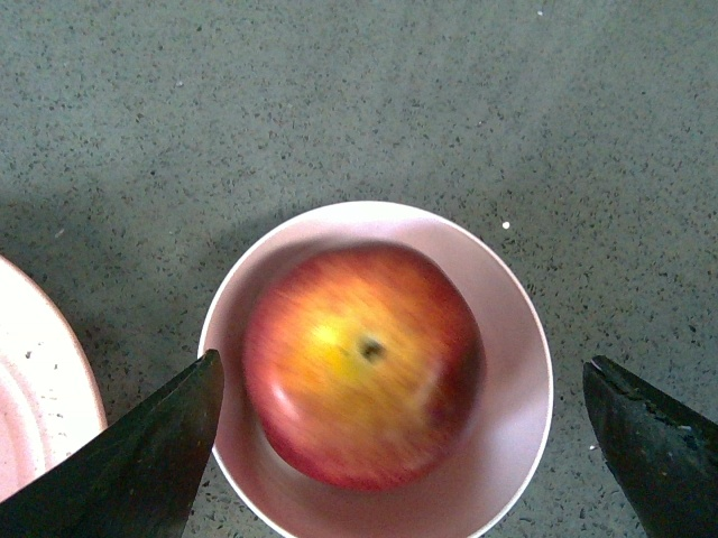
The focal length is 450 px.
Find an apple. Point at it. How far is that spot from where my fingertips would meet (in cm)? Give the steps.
Where the fingertips would meet: pixel (397, 369), depth ≈ 10.2 cm
Apple: pixel (362, 353), depth ≈ 11.5 cm
Forward = object depth - fingertip depth = 11.5 - 10.2 = 1.3 cm
Right of the fingertips ≈ -0.8 cm
Down from the fingertips ≈ -0.1 cm
Distance = √(forward² + right² + down²) = √(1.3² + (-0.8)² + (-0.1)²) = 1.5 cm
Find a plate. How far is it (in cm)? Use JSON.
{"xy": [51, 402], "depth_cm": 15.9}
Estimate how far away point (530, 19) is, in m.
0.304
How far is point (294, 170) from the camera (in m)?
0.226
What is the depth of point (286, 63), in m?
0.256
